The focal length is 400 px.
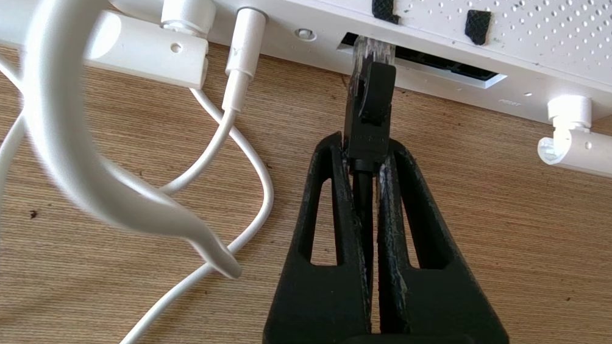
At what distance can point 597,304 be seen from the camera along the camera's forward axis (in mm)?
154

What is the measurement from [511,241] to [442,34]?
8.6 centimetres

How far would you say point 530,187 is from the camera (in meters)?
0.157

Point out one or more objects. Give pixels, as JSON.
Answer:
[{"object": "ethernet cable", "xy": [367, 117]}]

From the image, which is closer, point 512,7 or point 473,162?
point 512,7

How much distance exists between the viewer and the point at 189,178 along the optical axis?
0.358ft

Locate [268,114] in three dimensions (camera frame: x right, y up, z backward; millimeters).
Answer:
(-13, 20, -138)

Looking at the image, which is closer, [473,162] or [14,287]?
[14,287]

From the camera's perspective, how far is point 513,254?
0.490ft

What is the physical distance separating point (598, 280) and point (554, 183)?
0.142ft

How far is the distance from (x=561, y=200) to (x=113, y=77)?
0.177m

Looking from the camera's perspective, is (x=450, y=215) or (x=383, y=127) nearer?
(x=383, y=127)

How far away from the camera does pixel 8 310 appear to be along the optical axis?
0.367 feet

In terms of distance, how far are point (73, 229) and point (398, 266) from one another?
0.095m

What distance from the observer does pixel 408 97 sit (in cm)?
15.2

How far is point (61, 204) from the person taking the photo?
0.120m

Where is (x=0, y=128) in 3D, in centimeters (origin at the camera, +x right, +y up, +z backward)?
(-9.0, 1.3, -12.0)

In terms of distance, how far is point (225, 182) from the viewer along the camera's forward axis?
13.1 cm
